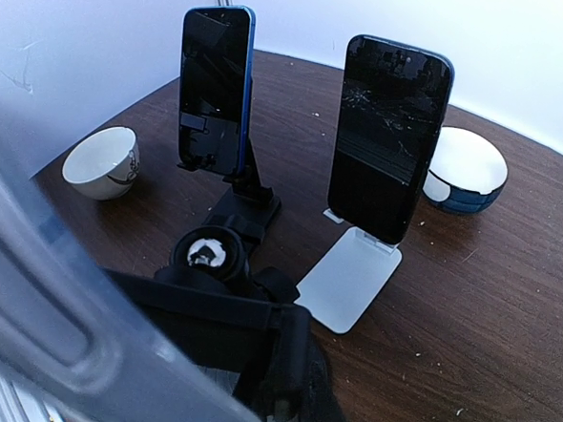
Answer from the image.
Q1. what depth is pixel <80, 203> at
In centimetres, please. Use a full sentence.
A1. As far as I can tell, pixel <80, 203> is 42.0 centimeters from the camera.

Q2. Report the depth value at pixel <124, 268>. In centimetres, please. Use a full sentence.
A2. From where the picture was taken, pixel <124, 268> is about 34.0 centimeters away.

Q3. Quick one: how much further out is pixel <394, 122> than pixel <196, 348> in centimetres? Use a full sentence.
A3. Relative to the camera, pixel <394, 122> is deeper than pixel <196, 348> by 10.8 centimeters.

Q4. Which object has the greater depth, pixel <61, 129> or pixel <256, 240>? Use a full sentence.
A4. Of the pair pixel <61, 129> and pixel <256, 240>, the one farther out is pixel <61, 129>.

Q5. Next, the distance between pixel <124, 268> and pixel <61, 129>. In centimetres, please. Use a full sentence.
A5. In the real scene, pixel <124, 268> and pixel <61, 129> are separated by 41.6 centimeters, point to point.

